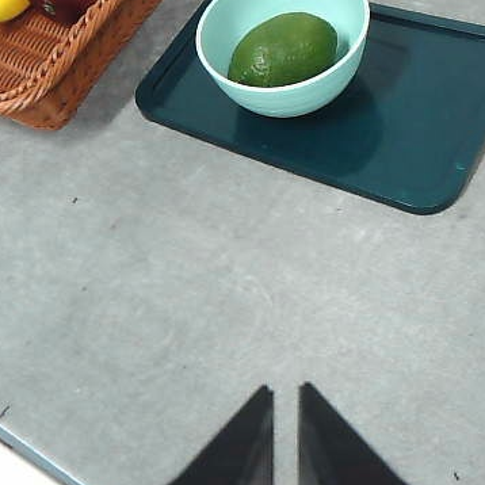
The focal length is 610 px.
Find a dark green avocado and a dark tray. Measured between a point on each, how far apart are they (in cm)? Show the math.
Dark green avocado: pixel (285, 49), depth ≈ 41.2 cm
Dark tray: pixel (434, 110), depth ≈ 42.9 cm
Difference across the image ≈ 11.1 cm
Depth difference = 42.9 − 41.2 = 1.7 cm
Total distance = √(difference across the image² + depth difference²) = √(11.1² + 1.7²) = 11.2 cm
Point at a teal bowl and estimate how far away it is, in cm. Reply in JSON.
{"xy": [343, 6], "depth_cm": 43.4}
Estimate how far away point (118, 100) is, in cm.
49.7
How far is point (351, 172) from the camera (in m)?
0.418
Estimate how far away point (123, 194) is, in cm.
45.0
